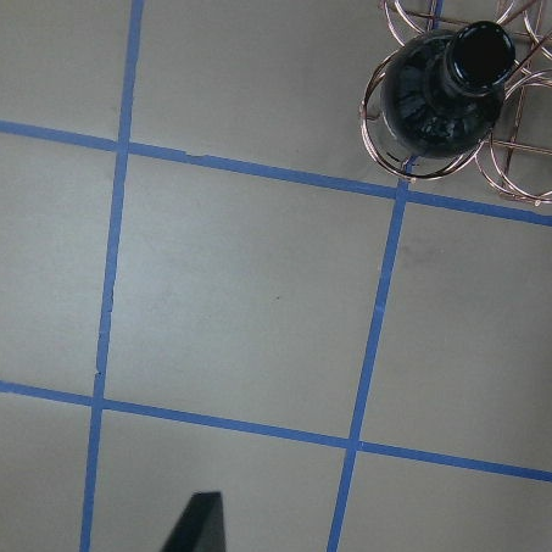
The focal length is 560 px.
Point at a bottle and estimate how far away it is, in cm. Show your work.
Position in the image: (457, 116)
Endpoints: (438, 29), (461, 152)
Span in the image = √((461 - 438)² + (152 - 29)²) = 125 px
True span ≈ 6.8 cm
Distance = focal length · true span / span in the image = 560 · 6.8 / 125 = 30.5 cm
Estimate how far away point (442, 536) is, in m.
0.552
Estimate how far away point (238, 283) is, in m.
0.505
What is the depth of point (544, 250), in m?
0.496
